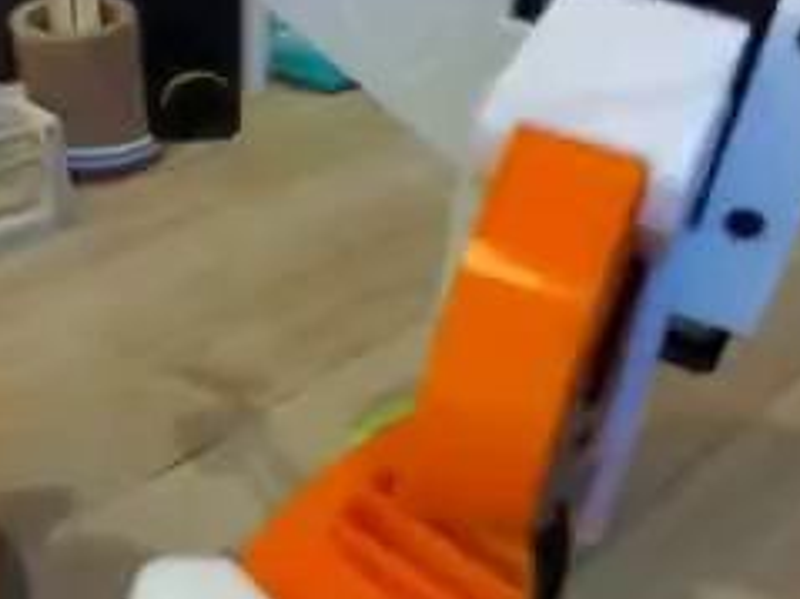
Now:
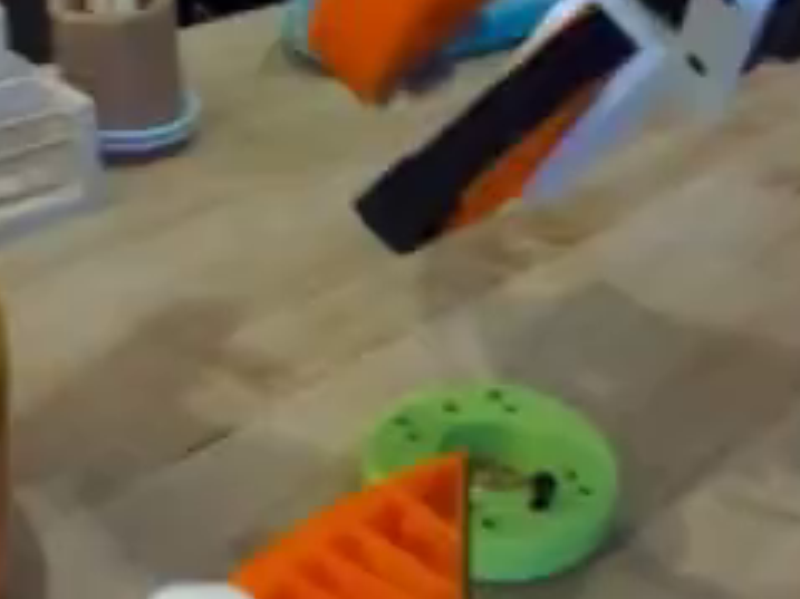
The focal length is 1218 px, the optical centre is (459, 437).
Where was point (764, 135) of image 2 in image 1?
hidden
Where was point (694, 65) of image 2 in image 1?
moved
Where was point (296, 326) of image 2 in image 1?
[273, 339]
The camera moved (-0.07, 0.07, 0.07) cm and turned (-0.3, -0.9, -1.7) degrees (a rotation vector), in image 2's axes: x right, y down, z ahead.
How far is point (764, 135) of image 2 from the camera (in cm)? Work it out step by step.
Match in image 1: hidden, so can't triangulate
Estimated depth ~ 70.3 cm
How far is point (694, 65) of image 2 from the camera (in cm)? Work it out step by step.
Match in image 1: it moved, so can't triangulate
Estimated depth ~ 33.5 cm
